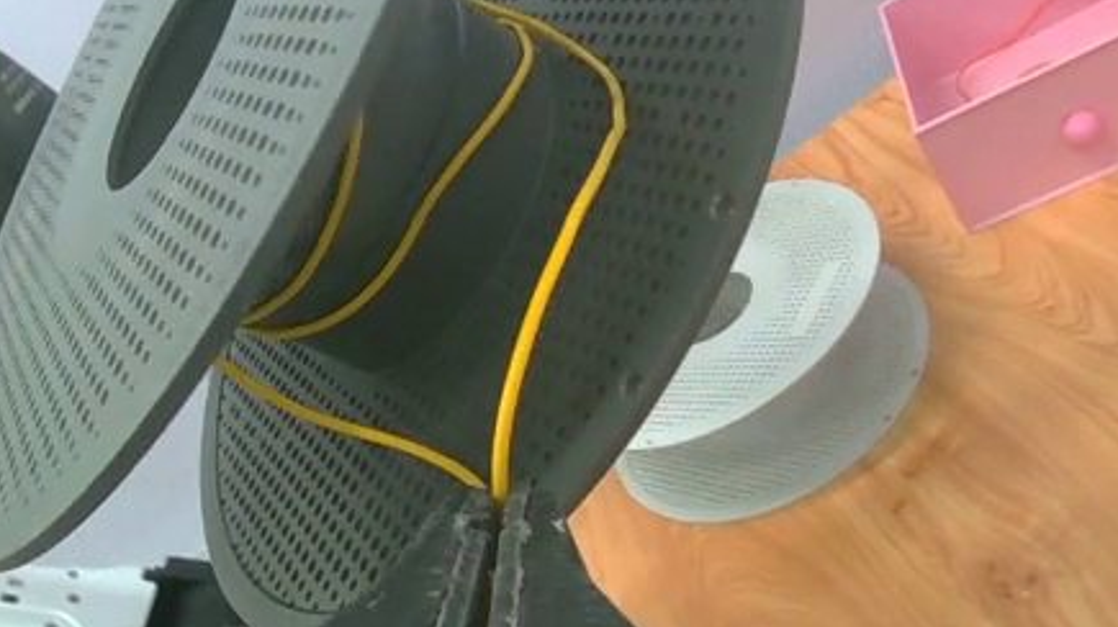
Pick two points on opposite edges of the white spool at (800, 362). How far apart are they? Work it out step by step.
Actual span ≈ 17.4 cm
Endpoints: (716, 520), (875, 223)
Apparent span = √((875 - 716)² + (520 - 223)²) = 337 px
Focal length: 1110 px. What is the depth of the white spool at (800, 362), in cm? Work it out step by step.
Distance = focal length · actual span / apparent span = 1110 · 17.4 / 337 = 57.3 cm
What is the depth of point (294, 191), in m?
0.13
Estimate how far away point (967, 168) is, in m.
0.59
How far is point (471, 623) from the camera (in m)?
0.10
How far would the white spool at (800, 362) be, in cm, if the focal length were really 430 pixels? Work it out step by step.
Distance = focal length · actual span / apparent span = 430 · 17.4 / 337 = 22.2 cm
